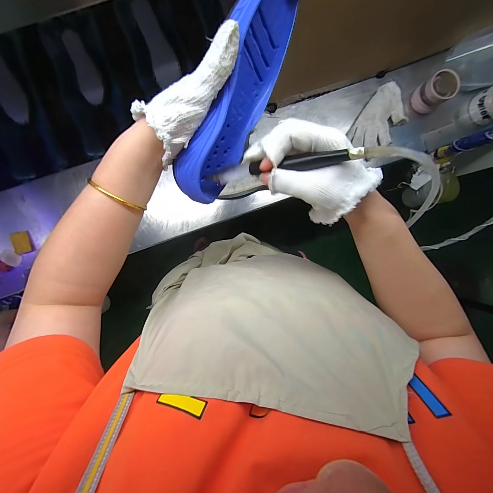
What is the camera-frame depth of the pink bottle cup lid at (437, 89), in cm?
56.6
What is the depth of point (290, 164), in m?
0.230
